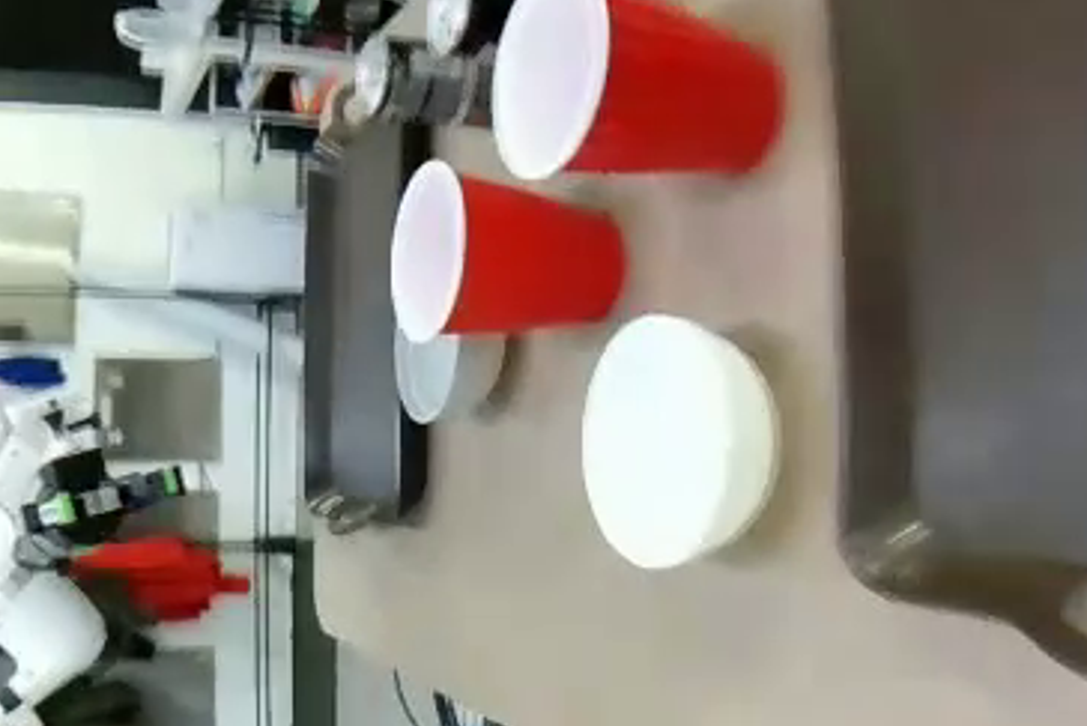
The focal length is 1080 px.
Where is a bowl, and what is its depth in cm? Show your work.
Position in the image: (679, 446)
Edge pixels: (682, 318), (682, 566)
Size in the image = 566 - 318 = 248 px
Physical size ~ 10.5 cm
Distance = focal length * physical size / size in the image = 1080 * 10.5 / 248 = 45.7 cm
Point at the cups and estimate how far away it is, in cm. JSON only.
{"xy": [640, 82], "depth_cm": 40.1}
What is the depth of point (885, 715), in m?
0.399
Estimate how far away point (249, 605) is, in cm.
430.9
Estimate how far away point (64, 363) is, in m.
3.944
